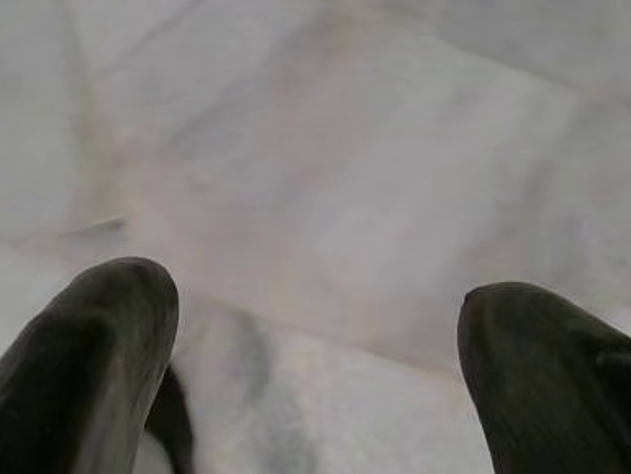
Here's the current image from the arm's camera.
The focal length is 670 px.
Between point column 561, row 0 and point column 141, row 346, the object deeper in the scene is point column 561, row 0.
The camera depth at point column 226, row 241 is 63.5 cm.
In this image, point column 82, row 109 is behind point column 46, row 343 by roughly 57.9 cm.
The 3D distance between point column 46, row 343 and point column 561, row 0 comes to 91.2 cm.
The camera is separated from point column 186, row 246 by 63.4 cm.
The picture puts point column 20, row 382 at a depth of 6.1 cm.
